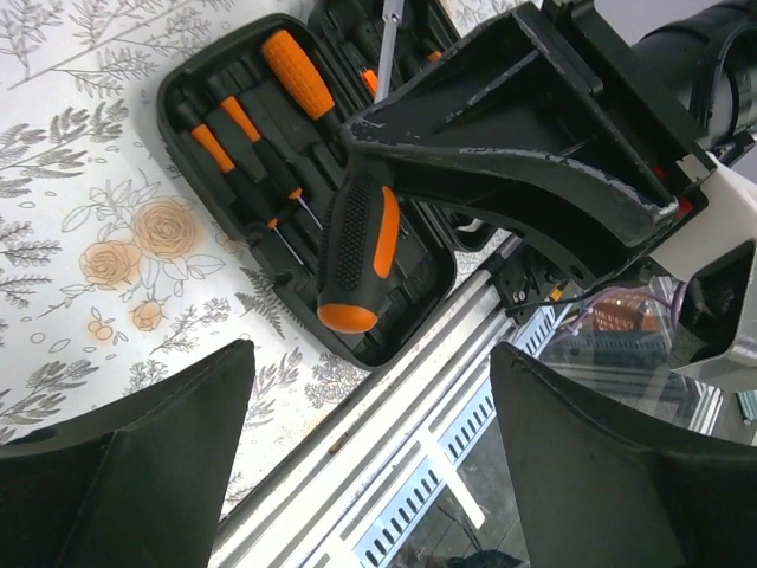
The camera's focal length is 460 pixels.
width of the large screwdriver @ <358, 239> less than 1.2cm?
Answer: no
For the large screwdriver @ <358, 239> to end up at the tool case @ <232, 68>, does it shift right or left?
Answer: left
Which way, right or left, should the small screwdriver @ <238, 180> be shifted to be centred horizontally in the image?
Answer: right
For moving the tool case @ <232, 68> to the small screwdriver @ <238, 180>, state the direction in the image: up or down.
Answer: down
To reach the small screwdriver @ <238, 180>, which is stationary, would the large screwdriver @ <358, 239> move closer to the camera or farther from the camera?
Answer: farther
